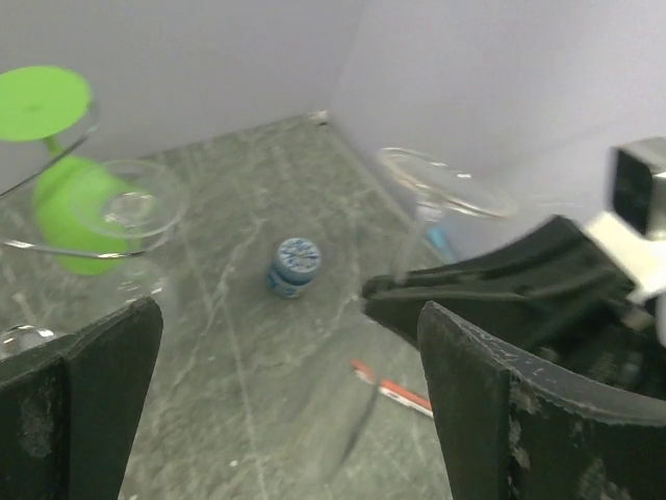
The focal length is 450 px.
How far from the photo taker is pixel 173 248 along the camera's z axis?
25.55 inches

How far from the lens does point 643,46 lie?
1.766 feet

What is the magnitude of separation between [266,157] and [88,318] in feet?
1.37

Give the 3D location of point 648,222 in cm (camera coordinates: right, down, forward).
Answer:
(15.9, -1.4, 23.4)

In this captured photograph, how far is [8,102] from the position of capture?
0.29m

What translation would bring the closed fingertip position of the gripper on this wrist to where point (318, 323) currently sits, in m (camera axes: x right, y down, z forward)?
(-0.007, 0.089, 0.512)

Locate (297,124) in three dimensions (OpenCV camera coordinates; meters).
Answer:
(-0.073, -0.252, 0.904)

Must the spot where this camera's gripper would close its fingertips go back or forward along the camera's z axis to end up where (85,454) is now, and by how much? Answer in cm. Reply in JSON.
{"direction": "back", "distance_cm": 5.3}

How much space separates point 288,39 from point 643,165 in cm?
63.9

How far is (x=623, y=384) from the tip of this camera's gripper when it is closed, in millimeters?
174

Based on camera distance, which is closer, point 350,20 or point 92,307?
point 92,307

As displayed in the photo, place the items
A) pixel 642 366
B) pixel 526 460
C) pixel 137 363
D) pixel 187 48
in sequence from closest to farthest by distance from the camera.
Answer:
pixel 526 460, pixel 137 363, pixel 642 366, pixel 187 48

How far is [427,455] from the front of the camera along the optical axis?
0.60 meters

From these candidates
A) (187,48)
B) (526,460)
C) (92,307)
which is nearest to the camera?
(526,460)

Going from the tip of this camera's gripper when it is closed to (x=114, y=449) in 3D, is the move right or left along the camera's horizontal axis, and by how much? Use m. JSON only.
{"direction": "left", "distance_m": 0.040}

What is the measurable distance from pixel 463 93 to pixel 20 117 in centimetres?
62.5

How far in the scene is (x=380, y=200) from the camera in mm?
856

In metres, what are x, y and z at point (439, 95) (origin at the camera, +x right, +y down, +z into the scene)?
(0.176, -0.257, 0.758)

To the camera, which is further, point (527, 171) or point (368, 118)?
point (368, 118)

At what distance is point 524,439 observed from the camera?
7.8 cm

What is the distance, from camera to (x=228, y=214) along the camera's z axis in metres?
0.72

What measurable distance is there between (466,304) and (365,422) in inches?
16.44

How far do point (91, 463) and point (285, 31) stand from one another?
0.75 meters

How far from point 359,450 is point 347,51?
696mm

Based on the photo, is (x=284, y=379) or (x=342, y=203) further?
(x=342, y=203)

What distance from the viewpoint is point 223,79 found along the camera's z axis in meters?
0.72

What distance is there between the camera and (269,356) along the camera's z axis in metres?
0.60
